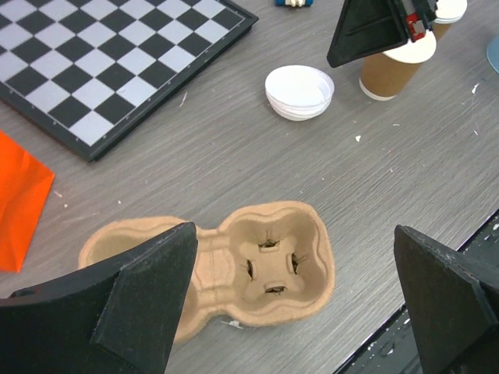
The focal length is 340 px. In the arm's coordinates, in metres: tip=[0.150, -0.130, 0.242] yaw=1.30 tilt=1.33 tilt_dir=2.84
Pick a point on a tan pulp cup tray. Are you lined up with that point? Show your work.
Tan pulp cup tray: pixel (313, 284)
Where the gripper would land if lowered vertically: (270, 294)
Offset right in the image ≈ 0.038 m
Offset up in the image ≈ 0.009 m
Image right, in the arm's axes = (cos(yaw), sin(yaw)) = (cos(1.30), sin(1.30)) = (0.267, 0.964)
Image up, in the arm's axes = (-sin(yaw), cos(yaw)) = (-0.964, 0.267)
Move = offset right · image right + offset up · image up = 0.038 · (0.267, 0.964) + 0.009 · (-0.964, 0.267) = (0.001, 0.039) m
Target = tip + move = (0.150, -0.130) + (0.001, 0.039) = (0.151, -0.091) m
Length of the move = √(0.001² + 0.039²) = 0.039 m
Lined up (within 0.02 m)? 0.039 ≥ 0.02, so no
